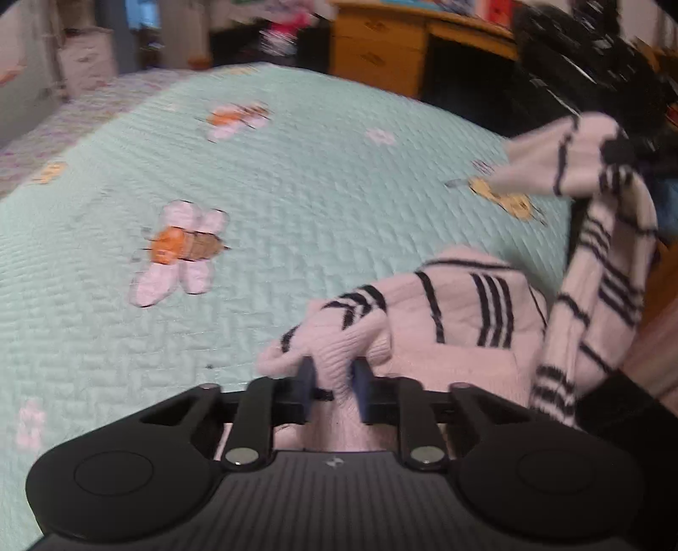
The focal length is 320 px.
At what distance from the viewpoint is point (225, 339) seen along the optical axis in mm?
242

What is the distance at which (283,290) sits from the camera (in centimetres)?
27.6

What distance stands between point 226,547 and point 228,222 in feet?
1.117

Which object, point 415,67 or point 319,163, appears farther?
point 415,67

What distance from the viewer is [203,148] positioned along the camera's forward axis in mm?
461

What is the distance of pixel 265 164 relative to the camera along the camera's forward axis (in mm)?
422

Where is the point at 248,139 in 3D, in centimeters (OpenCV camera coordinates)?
(-14.2, -24.7, 47.2)

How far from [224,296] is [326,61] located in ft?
5.854

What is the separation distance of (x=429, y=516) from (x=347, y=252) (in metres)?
0.281

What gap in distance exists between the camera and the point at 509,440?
58 millimetres

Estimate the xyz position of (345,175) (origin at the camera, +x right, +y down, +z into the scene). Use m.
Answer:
(0.016, -0.149, 0.403)

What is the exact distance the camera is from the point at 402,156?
439 mm

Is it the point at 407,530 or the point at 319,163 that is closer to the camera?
the point at 407,530

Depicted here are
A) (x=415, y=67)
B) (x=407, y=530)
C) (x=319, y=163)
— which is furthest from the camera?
(x=415, y=67)

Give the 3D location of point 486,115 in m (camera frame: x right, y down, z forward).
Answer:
(0.607, -0.681, 1.008)

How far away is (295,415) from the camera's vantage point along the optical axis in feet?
0.314

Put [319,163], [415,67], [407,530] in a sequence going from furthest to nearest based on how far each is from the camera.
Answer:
[415,67]
[319,163]
[407,530]

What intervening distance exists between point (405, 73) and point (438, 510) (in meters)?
1.578

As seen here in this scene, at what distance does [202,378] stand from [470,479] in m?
0.213

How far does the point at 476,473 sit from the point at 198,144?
574 mm

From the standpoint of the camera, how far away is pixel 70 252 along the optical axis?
299 millimetres

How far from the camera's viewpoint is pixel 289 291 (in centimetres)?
27.6
